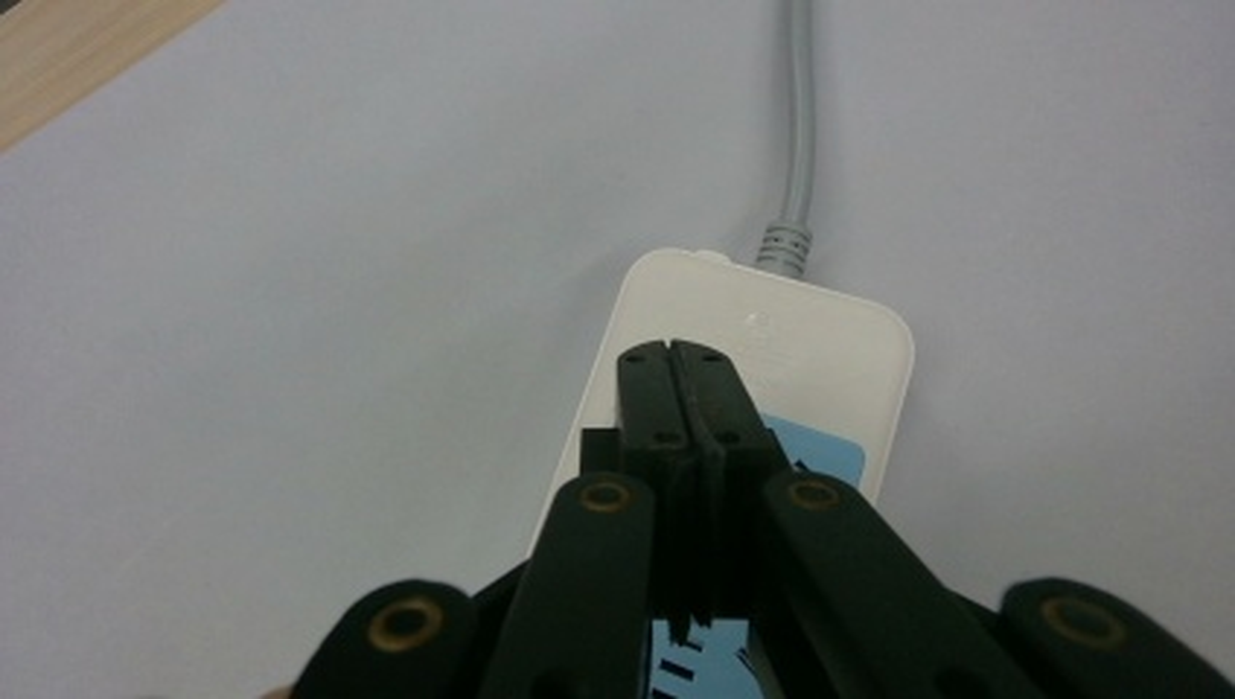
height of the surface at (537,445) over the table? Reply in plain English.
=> It's 0 millimeters up.
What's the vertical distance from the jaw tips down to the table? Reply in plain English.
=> I'd estimate 66 millimeters.
